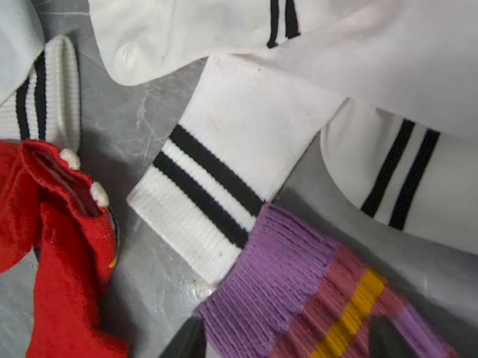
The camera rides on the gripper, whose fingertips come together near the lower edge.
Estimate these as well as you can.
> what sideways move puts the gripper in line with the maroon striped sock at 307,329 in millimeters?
To line the gripper up with the maroon striped sock at 307,329, it needs to move 13 mm to the right.
